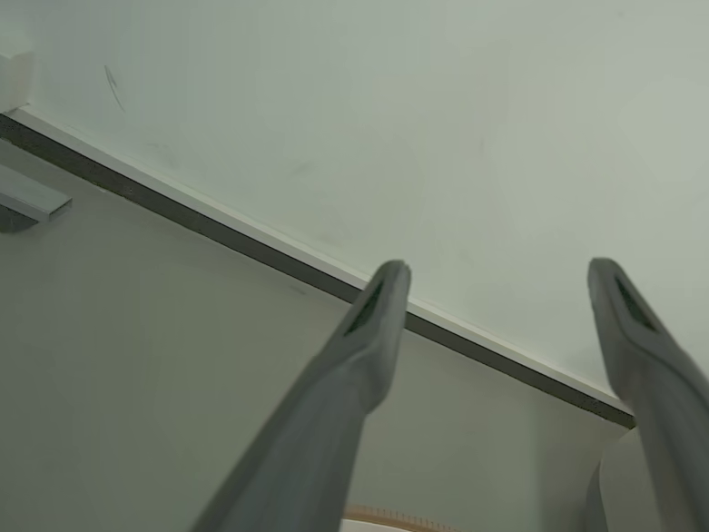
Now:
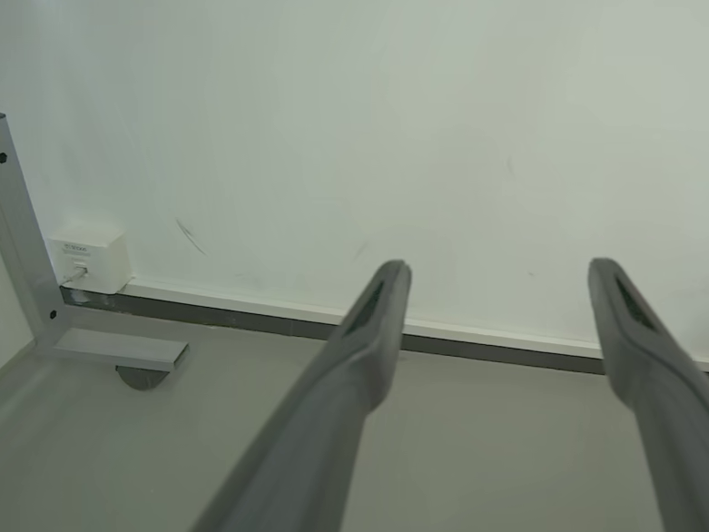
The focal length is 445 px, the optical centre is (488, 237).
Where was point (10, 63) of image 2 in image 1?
out of view
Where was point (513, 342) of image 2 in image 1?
[420, 310]
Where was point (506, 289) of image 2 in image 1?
[432, 257]
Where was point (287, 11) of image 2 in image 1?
out of view
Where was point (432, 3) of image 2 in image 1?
out of view
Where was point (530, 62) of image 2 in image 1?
[542, 52]
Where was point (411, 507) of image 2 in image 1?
hidden
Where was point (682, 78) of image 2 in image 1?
[666, 125]
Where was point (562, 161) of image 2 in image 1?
[533, 157]
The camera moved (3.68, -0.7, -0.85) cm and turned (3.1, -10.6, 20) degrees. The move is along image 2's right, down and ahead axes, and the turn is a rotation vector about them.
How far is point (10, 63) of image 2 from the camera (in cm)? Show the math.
In image 1: out of view, so can't triangulate
Estimated depth ≈ 54.9 cm
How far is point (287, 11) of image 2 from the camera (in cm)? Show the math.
In image 1: out of view, so can't triangulate
Estimated depth ≈ 53.3 cm
